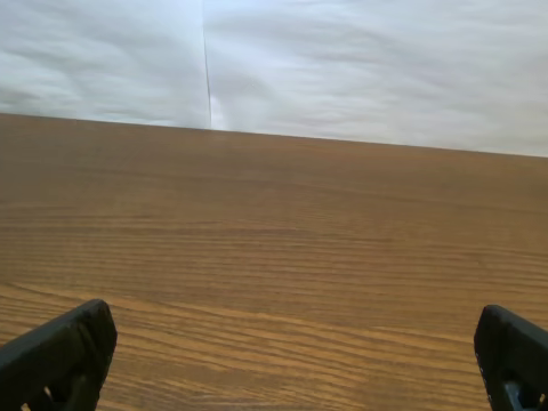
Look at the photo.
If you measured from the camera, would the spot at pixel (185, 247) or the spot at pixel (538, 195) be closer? spot at pixel (185, 247)
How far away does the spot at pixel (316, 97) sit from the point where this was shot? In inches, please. 23.4
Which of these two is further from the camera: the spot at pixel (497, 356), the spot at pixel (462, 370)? spot at pixel (462, 370)
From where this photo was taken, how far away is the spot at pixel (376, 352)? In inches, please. 11.1
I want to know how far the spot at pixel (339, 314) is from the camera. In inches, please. 12.4
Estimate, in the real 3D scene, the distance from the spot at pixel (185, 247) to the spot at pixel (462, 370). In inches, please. 10.8
